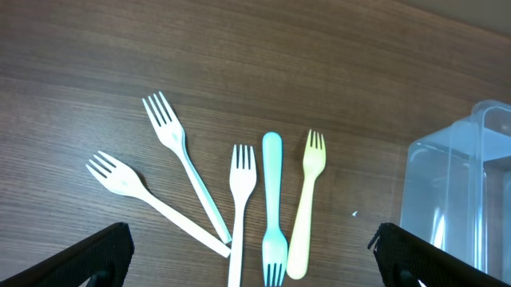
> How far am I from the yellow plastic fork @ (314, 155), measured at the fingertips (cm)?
20.2 cm
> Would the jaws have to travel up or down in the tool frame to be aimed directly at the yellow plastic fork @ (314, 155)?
down
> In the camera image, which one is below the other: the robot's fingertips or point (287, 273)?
point (287, 273)
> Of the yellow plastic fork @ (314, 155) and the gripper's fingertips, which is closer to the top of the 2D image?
the yellow plastic fork @ (314, 155)
